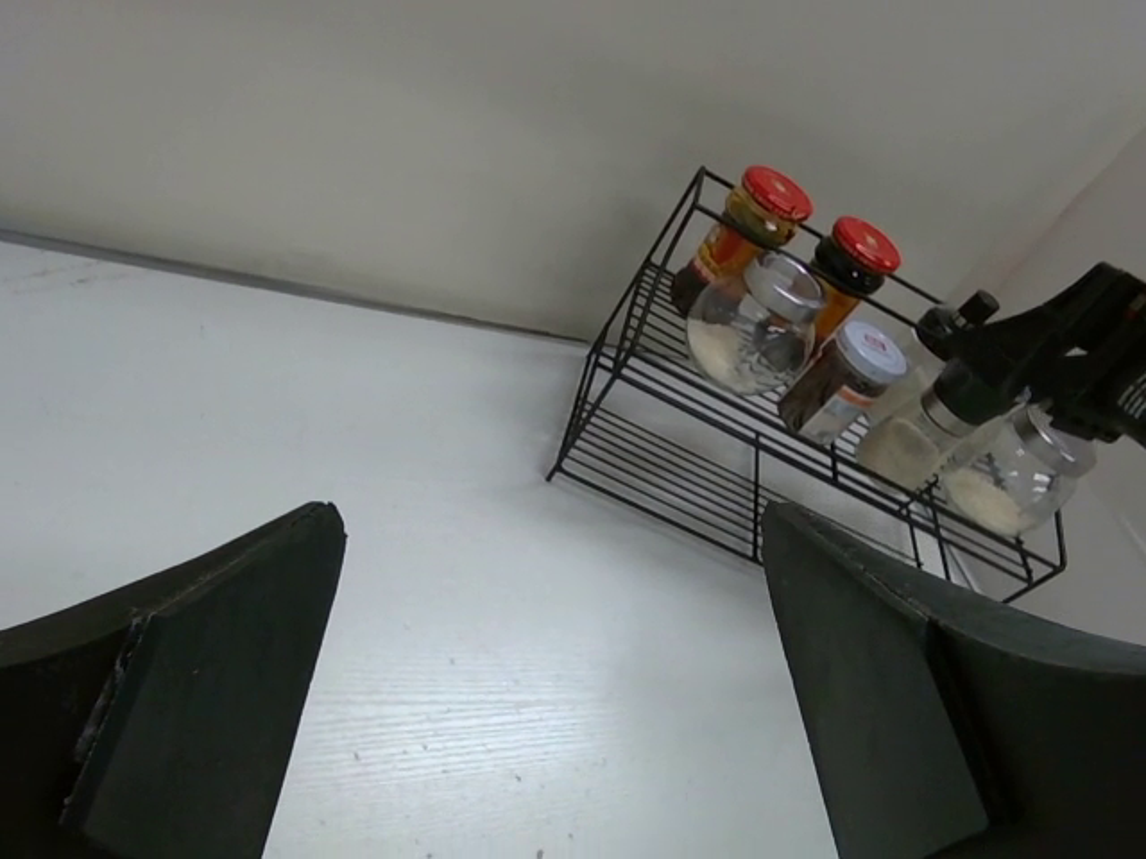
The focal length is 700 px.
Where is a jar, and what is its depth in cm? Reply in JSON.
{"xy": [770, 206], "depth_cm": 55.9}
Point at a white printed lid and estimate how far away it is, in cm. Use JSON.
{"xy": [869, 349], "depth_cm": 54.7}
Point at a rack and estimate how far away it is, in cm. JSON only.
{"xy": [706, 469], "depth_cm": 74.4}
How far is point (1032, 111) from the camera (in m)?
0.717
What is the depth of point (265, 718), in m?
0.113
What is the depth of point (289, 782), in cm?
40.8
